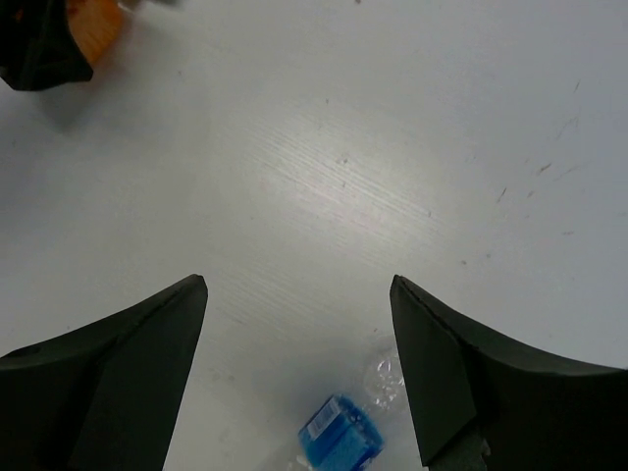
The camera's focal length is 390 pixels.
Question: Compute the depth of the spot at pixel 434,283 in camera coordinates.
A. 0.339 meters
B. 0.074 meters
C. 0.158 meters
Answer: A.

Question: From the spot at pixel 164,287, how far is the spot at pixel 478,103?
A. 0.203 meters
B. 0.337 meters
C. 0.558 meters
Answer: B.

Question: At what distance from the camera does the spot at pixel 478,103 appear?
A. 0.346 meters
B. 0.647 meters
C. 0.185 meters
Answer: A.

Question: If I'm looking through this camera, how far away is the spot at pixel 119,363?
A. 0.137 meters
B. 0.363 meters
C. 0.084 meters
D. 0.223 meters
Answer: C.

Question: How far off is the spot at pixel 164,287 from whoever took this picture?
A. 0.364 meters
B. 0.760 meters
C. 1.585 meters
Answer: A.

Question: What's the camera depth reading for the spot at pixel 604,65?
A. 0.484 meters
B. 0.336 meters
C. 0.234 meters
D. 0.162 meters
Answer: B.

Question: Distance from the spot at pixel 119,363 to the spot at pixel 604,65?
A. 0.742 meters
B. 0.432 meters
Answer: B.

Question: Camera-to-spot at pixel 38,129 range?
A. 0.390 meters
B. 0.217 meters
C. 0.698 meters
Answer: A.

